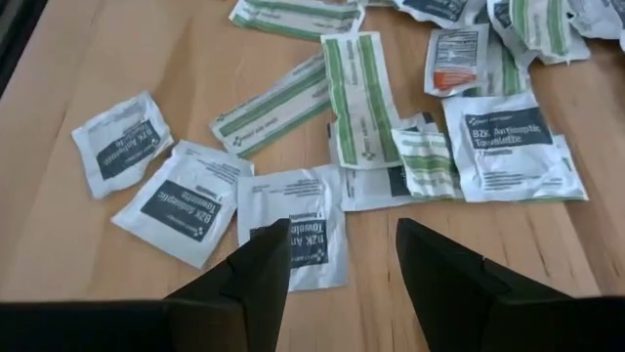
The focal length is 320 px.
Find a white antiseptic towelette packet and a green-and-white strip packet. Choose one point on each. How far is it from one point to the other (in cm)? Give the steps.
White antiseptic towelette packet: pixel (296, 195), depth ≈ 15.3 cm
Green-and-white strip packet: pixel (250, 126), depth ≈ 17.5 cm
Difference in the image plane ≈ 4.5 cm
Depth difference = 17.5 − 15.3 = 2.2 cm
Distance = √(difference in the image plane² + depth difference²) = √(4.5² + 2.2²) = 5.0 cm
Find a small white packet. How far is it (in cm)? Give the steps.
Pixel: (122, 138)
Edge pixels: (83, 165), (165, 124)
Size in pixels = √((165 − 83)² + (165 − 124)²) = 92 px
Real size ≈ 5.2 cm
Distance from the camera = focal length × real size ÷ size in pixels = 320 × 5.2 ÷ 92 = 18.1 cm
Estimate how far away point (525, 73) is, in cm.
16.8
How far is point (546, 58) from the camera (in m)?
0.165
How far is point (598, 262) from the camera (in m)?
0.129
